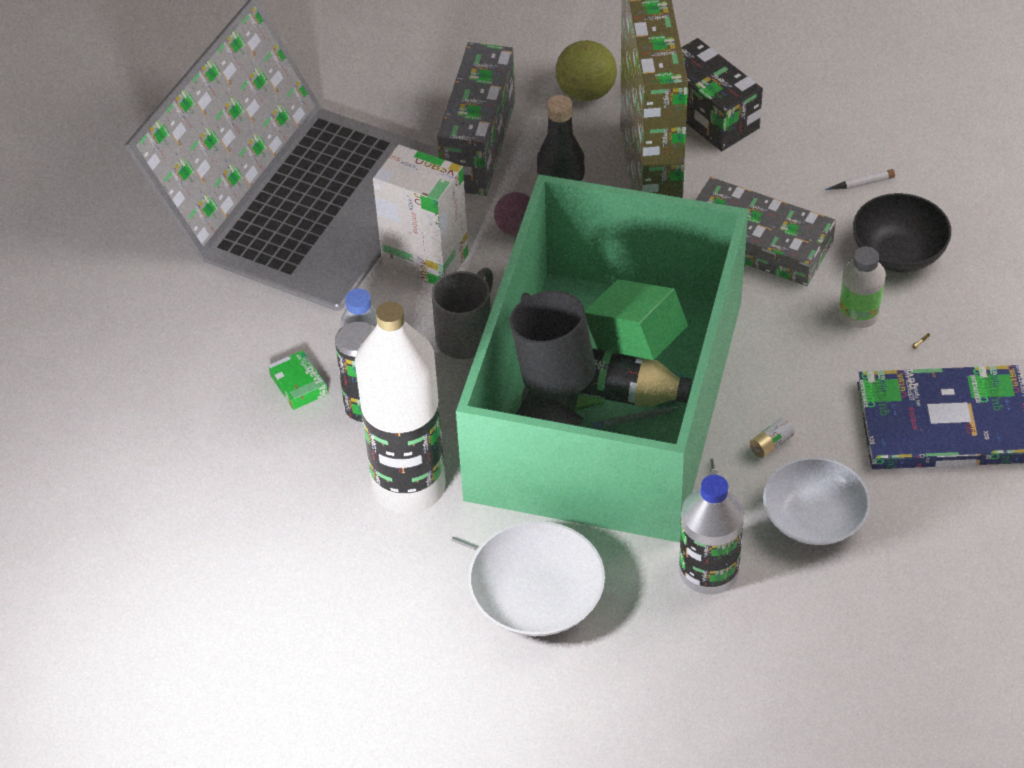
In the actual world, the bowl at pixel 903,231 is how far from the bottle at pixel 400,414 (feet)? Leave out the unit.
2.6
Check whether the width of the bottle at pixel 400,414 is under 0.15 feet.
nope
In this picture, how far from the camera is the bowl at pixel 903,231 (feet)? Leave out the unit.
9.5
